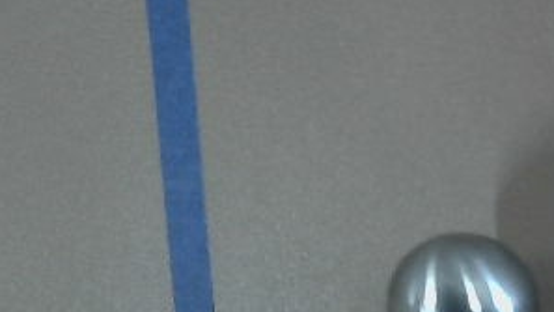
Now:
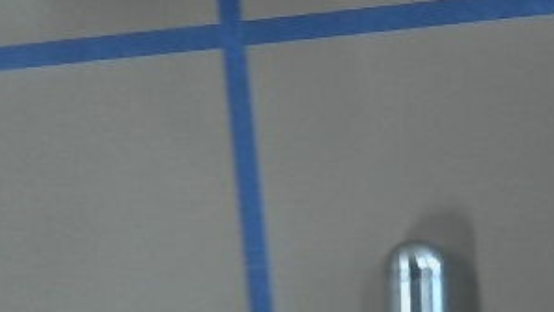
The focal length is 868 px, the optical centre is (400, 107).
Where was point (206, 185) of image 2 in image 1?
[102, 19]
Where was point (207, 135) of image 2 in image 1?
out of view
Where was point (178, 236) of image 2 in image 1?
[61, 109]
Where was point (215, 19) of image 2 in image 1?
out of view
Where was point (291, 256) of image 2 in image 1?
[248, 169]
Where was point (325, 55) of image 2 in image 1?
out of view
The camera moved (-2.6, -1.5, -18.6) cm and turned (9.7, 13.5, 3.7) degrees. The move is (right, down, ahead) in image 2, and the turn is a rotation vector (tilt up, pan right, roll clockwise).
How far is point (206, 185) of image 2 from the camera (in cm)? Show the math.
In image 1: (102, 19)
Lens distortion: small
Without the rotation = (102, 19) rotated by (-9.7, -13.5, -3.7) degrees = (-153, 194)
Disparity in x = -153 - 206 = -359 px
Pixels from centre = -153 - 400 = -553 px
Depth = (focal length * move right - pixels from centre * move ahead) / disparity = (868 * (-2.6) - (-553) * (-18.6)) / (-359) = (-2256.8 - 10285.8) / (-359) = -12542.6 / (-359) = 34.9 cm
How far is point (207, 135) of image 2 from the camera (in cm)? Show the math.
In image 1: out of view, so can't triangulate
Depth by eye: about 34.8 cm
